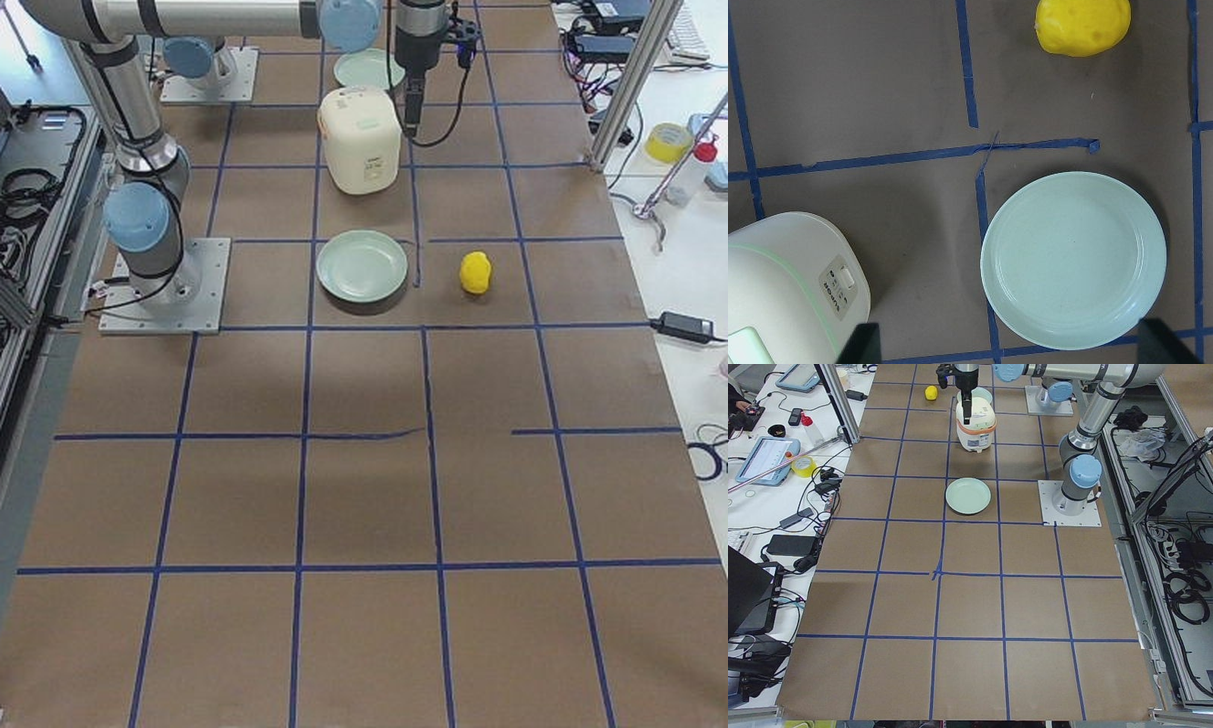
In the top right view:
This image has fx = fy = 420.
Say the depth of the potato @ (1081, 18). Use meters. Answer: 0.380 meters
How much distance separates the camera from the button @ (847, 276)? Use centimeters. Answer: 40.7 centimeters
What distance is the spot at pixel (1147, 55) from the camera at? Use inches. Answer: 17.2 inches
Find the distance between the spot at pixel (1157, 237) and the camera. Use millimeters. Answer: 452 millimeters
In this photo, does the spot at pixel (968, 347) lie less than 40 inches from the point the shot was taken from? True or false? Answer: true
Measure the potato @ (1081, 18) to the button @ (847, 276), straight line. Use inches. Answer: 12.8 inches
